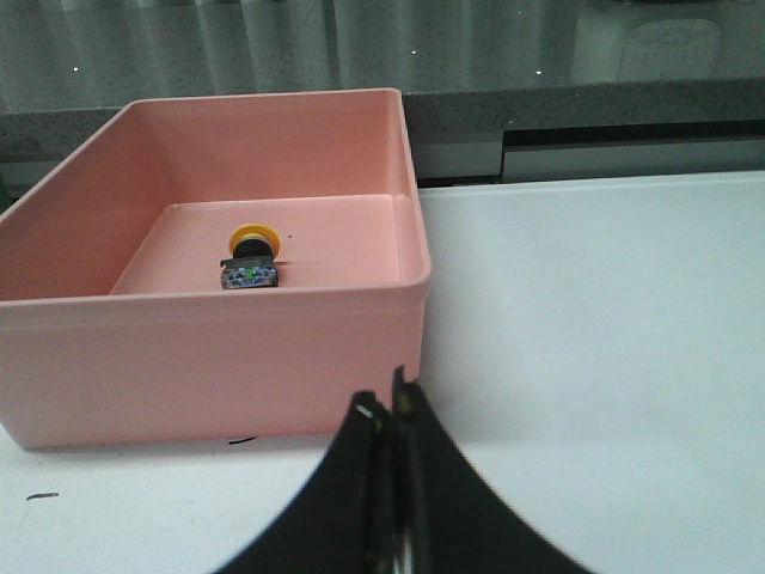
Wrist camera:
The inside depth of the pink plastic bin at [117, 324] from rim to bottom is 9.9 centimetres.
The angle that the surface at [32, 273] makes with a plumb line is 4°.
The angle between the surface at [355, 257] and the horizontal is 1°.
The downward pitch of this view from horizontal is 34°.
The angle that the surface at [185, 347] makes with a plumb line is 3°.
